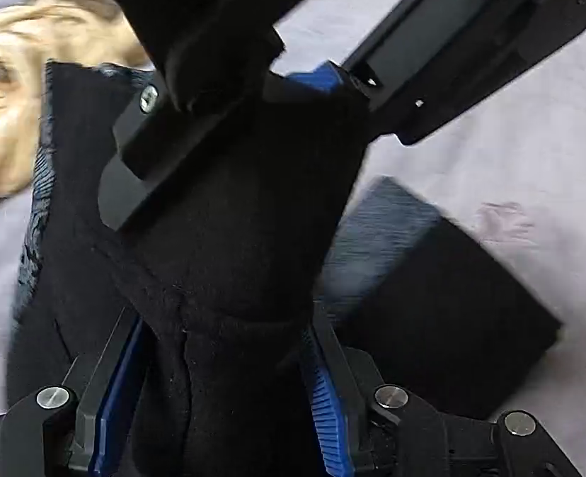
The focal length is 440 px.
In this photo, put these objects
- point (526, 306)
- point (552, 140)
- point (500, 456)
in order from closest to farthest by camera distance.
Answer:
point (500, 456), point (526, 306), point (552, 140)

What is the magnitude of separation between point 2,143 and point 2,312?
210 mm

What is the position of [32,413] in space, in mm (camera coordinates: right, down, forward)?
(-46, 34, 66)

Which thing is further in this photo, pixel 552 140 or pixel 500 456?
pixel 552 140

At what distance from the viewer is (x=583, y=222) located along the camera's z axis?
0.277 meters

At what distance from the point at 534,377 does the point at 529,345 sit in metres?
0.020

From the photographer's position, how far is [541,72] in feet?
1.287

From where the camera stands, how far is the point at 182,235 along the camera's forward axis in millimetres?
88

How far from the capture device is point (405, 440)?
69 millimetres

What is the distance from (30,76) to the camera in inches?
17.88

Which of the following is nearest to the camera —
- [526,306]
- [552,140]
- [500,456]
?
[500,456]

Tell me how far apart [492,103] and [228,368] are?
397 millimetres

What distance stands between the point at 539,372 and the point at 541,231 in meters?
0.107

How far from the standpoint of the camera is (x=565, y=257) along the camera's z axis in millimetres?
263

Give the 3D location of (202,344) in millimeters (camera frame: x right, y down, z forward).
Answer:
(-18, 22, 86)

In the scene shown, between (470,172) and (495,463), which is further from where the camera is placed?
(470,172)

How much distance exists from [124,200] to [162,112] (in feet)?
0.076

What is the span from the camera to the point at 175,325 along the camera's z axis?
3.41 inches

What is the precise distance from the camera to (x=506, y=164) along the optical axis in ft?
1.093

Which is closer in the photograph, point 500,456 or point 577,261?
point 500,456

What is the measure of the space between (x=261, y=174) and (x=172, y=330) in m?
0.037

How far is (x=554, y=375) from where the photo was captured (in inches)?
8.58

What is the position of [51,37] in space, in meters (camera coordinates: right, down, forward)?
(-0.324, -0.274, 0.485)
